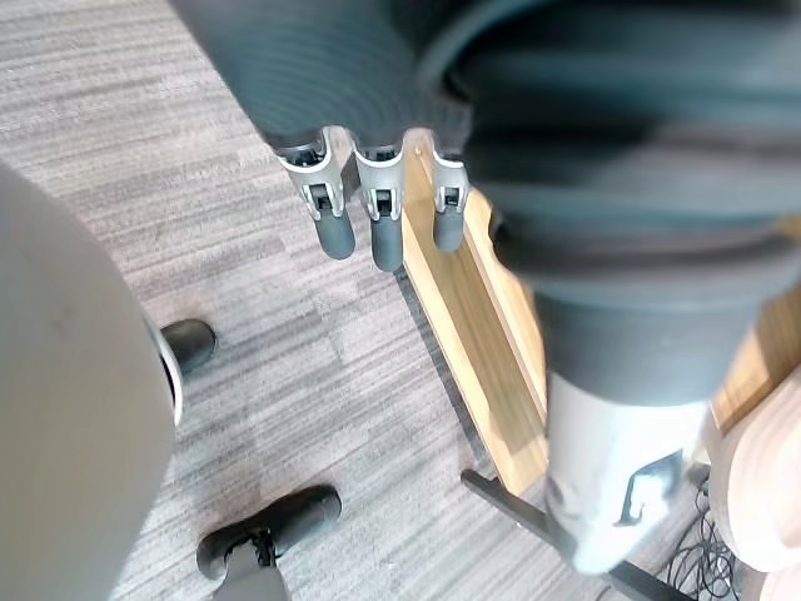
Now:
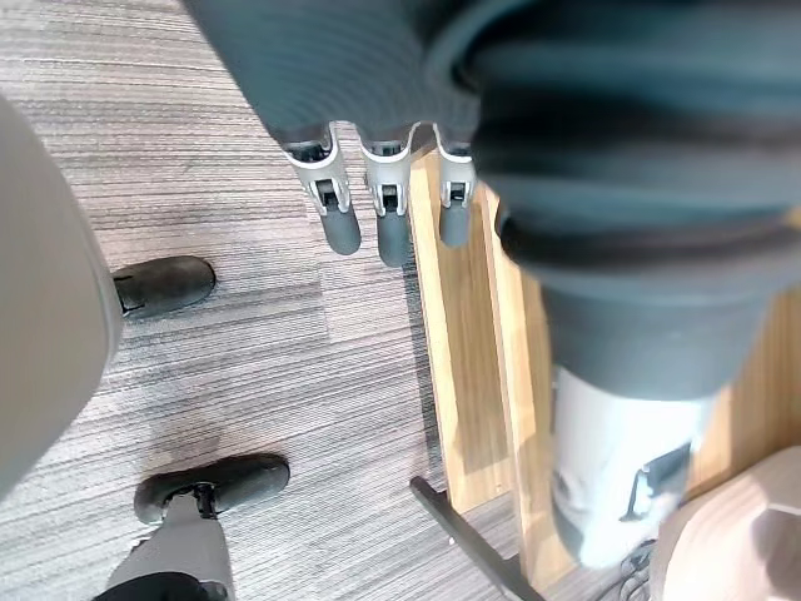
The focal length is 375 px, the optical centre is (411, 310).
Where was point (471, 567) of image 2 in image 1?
[543, 545]
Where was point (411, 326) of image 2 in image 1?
[417, 326]
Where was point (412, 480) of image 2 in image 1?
[462, 474]
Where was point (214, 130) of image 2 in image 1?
[173, 193]
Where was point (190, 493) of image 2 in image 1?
[249, 543]
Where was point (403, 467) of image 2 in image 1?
[450, 464]
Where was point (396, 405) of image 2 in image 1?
[425, 406]
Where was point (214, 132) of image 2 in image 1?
[173, 194]
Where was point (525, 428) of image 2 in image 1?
hidden
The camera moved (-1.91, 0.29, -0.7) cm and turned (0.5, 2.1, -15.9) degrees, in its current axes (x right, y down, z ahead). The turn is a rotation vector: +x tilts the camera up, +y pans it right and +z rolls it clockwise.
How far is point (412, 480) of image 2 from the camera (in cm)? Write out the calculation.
Same point in image 1: (462, 474)
Lens distortion: small
Without the rotation = (462, 474) rotated by (-0.5, -2.1, 15.9) degrees = (401, 483)
Disparity in x = 401 - 412 = -11 px
Pixels from centre = 401 - 411 = -10 px
Depth = (focal length * move right - pixels from centre * move ahead) / disparity = (375 * (-1.91) - (-10) * (-0.7)) / (-11) = (-716.25 - 7) / (-11) = -723.25 / (-11) = 65.8 cm
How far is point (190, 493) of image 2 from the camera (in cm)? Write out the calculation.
Same point in image 1: (249, 543)
Lens distortion: small
Without the rotation = (249, 543) rotated by (-0.5, -2.1, 15.9) degrees = (172, 496)
Disparity in x = 172 - 190 = -18 px
Pixels from centre = 172 - 411 = -239 px
Depth = (focal length * move right - pixels from centre * move ahead) / disparity = (375 * (-1.91) - (-239) * (-0.7)) / (-18) = (-716.25 - 167.3) / (-18) = -883.55 / (-18) = 49.1 cm
